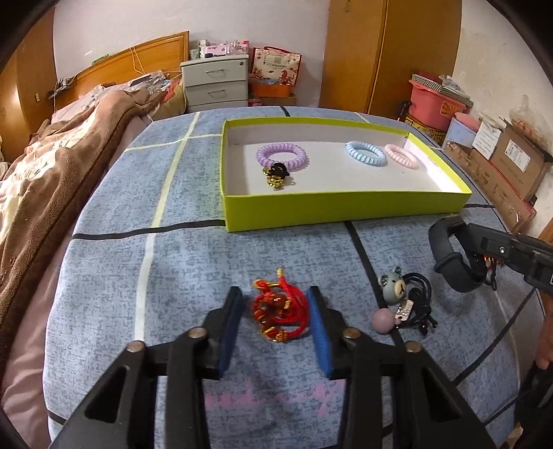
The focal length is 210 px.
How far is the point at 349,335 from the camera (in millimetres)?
75

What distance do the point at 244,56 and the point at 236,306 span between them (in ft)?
4.318

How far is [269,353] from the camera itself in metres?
0.102

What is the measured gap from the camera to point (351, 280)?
0.133 m

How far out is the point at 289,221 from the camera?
15.1cm

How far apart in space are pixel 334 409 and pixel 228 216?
135 mm

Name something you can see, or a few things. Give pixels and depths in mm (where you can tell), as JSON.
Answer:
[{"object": "black-and-gold charm", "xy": [277, 176], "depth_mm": 182}, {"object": "red cord bracelet", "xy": [280, 311]}, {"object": "lime-green tray", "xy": [342, 212], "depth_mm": 153}, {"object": "bed", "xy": [52, 166]}, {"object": "black band", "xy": [444, 256]}, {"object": "pink bead", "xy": [383, 320], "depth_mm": 105}]

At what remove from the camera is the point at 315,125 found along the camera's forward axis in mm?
239

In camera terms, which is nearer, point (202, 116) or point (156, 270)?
point (156, 270)

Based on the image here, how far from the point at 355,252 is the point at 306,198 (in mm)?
54

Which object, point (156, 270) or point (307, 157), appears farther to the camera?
point (307, 157)

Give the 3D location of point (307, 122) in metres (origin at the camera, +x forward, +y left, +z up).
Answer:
(0.235, -0.043, 0.144)

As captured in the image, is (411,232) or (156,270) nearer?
(156,270)

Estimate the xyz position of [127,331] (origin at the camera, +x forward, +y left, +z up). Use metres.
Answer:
(0.099, 0.090, -0.058)

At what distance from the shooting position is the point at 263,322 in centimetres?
11.1

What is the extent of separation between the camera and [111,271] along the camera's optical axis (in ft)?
0.398

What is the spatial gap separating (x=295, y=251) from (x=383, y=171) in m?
0.162

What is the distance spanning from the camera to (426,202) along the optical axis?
160mm
